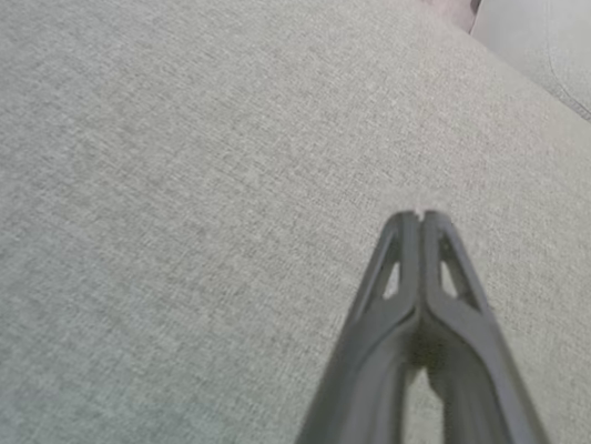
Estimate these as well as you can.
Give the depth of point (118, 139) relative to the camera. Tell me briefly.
7.5 inches from the camera.

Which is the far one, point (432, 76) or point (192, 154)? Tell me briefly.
Point (432, 76), I'd say.

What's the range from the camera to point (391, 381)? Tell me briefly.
About 2.8 inches from the camera.

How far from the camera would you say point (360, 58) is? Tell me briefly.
The camera is 11.2 inches from point (360, 58).

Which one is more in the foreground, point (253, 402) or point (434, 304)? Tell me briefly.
I'd say point (434, 304).

